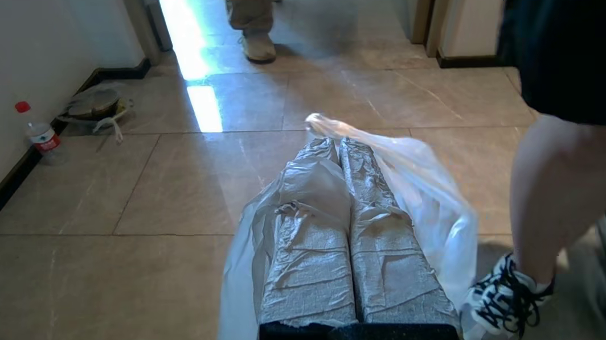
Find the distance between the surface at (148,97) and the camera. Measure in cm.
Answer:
Roughly 141 cm.
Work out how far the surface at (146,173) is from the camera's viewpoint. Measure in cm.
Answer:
Roughly 111 cm.
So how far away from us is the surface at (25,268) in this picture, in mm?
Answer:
Roughly 893 mm.
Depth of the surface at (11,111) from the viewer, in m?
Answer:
Roughly 1.09 m.
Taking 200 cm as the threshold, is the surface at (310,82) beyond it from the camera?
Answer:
No.
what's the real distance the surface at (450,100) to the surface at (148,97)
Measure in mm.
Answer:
Roughly 1107 mm.
